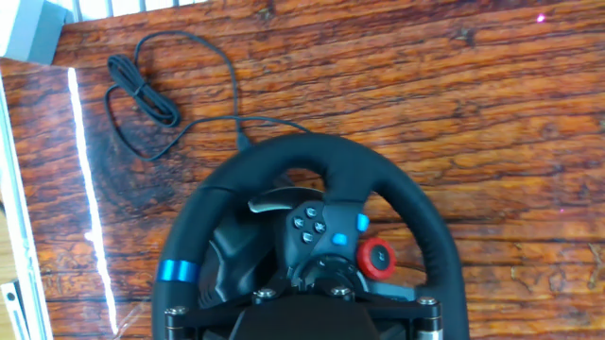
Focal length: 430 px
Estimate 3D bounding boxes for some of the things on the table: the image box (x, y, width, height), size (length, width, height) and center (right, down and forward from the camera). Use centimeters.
coiled black cable: [104, 30, 207, 132], [21.9, 14.2, 2.3], [-11.6, -9.0, 49.0] cm

